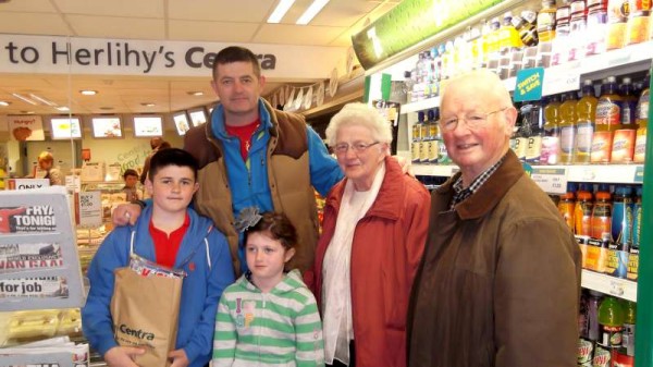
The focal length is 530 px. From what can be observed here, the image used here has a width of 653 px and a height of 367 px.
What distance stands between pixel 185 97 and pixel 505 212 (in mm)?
9683

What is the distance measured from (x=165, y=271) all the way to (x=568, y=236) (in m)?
1.46

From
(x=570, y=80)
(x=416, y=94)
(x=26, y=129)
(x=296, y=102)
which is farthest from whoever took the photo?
(x=26, y=129)

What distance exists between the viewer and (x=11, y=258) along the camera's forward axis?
179 cm

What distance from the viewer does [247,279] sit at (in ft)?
7.41

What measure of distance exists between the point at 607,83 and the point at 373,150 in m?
1.00

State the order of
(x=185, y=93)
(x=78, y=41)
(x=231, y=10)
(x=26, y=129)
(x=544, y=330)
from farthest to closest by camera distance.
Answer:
(x=26, y=129) → (x=185, y=93) → (x=78, y=41) → (x=231, y=10) → (x=544, y=330)

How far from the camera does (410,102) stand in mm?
3580

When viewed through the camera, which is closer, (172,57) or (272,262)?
(272,262)

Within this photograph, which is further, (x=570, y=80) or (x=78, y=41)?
(x=78, y=41)

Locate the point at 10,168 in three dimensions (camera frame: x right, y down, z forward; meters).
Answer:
(-9.70, -0.47, 16.20)

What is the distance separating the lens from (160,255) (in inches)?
88.9

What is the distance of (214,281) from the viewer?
2279 mm

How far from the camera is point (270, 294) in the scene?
2.19m

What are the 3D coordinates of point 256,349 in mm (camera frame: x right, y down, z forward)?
(-285, 672, 2146)

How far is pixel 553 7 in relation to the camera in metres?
2.40

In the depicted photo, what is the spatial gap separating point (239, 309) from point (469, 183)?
1.08 meters

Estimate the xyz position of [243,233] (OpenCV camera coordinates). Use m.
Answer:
(-0.39, 0.23, 2.45)

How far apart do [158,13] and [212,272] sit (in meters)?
3.30

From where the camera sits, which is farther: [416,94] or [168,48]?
[168,48]

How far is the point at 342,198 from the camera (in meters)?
2.39

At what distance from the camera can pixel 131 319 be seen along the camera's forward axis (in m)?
2.07

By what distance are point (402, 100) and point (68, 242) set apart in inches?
102
